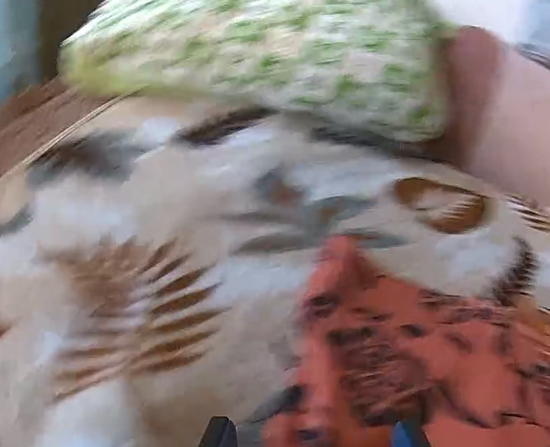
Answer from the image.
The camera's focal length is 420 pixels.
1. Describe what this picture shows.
A blurry view of a bed-like surface with a leaf-patterned beige cover, a reddish-orange patterned cloth lying on it, and a green-and-white pillow at the back, with two gripper tips at the bottom edge.
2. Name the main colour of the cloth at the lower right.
Reddish-orange
3. I'd like to know which is nearer the camera: the spot at (53,326) or the green-and-white patterned pillow seen at (273,40). Reply in plain English.
The spot at (53,326).
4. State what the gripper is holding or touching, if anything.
The gripper doesn't appear to be holding anything, though its tips are over a patterned cloth.
